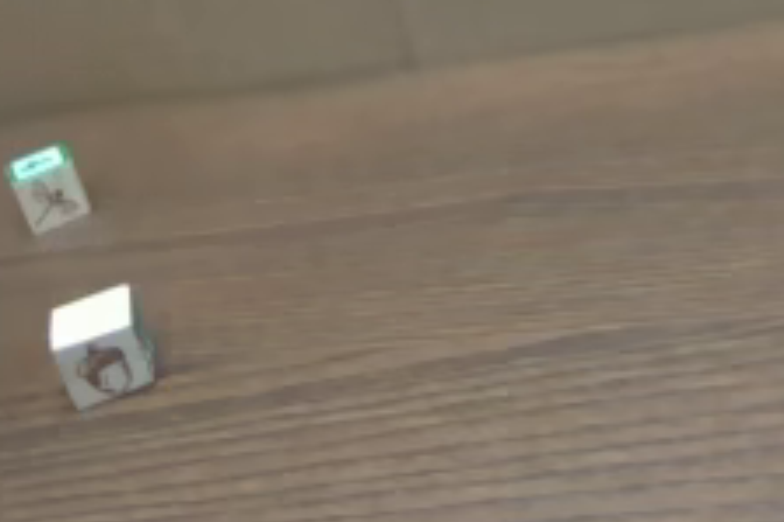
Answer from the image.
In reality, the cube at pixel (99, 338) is 3.4 cm wide.
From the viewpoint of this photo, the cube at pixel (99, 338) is 41.7 cm away.
